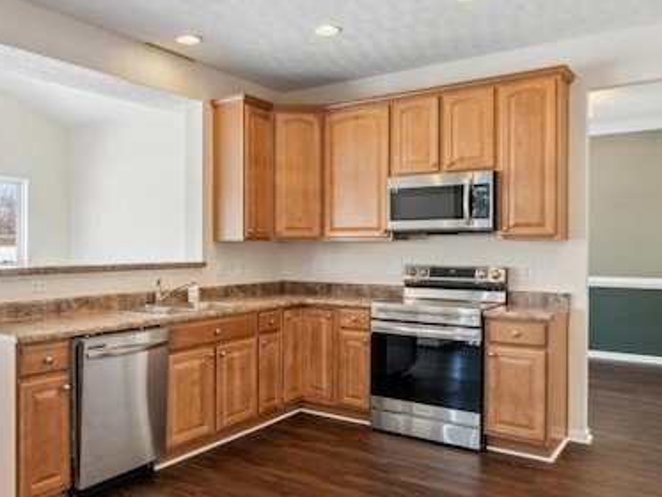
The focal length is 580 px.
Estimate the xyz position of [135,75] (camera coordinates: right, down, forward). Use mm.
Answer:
(-1342, -1189, 3866)

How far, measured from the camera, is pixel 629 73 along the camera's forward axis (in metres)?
4.15

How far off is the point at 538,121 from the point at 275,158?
6.35ft

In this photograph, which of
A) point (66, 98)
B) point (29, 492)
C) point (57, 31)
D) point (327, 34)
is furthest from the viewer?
point (66, 98)

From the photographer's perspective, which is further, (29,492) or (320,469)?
(320,469)

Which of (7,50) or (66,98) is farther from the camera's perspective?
(66,98)

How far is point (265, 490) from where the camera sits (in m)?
3.19

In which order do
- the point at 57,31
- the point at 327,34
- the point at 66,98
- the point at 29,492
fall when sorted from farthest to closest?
the point at 66,98
the point at 327,34
the point at 57,31
the point at 29,492

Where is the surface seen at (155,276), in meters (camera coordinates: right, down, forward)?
(-1.29, 0.20, 4.15)

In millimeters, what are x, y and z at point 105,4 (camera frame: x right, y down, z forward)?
(-1306, -1416, 3238)

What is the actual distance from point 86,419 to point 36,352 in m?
0.48

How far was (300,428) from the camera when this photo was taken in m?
4.36

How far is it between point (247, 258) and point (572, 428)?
2.74m

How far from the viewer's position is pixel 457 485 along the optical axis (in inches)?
135

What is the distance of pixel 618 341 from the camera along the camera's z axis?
702 centimetres

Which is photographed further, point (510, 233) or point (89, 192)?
point (89, 192)

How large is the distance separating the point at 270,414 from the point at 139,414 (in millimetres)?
1438

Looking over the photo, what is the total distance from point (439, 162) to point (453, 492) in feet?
7.39

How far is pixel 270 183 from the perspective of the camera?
4788 mm

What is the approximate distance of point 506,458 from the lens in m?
3.92

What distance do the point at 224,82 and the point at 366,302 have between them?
6.96ft

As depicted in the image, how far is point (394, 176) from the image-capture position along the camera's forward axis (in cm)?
458

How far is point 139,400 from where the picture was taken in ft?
10.5
